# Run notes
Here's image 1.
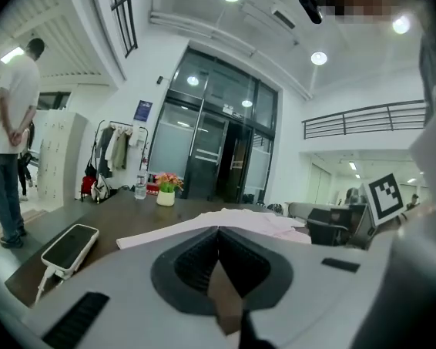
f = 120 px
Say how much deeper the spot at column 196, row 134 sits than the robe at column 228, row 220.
2.07 m

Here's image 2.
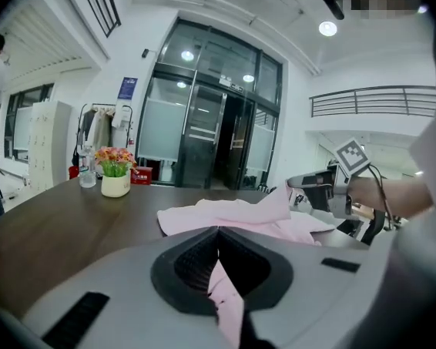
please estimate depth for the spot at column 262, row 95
2.88 m

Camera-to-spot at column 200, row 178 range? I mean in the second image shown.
2.74 m

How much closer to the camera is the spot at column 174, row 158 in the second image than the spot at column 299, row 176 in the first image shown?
1.49 m

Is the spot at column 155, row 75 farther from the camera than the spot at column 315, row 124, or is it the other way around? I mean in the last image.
the spot at column 315, row 124

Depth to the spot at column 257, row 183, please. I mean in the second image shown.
3.58 m

